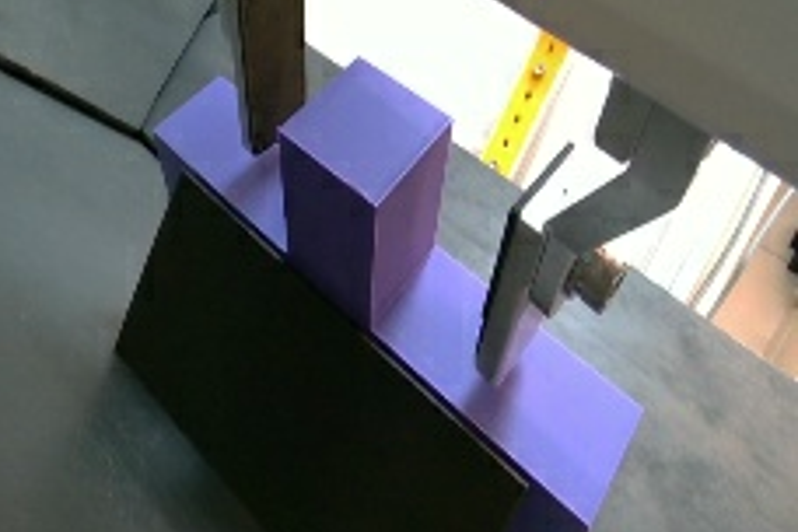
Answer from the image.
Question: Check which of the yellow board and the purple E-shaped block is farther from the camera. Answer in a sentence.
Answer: The yellow board sits farther back.

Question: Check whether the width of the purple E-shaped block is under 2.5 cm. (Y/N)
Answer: N

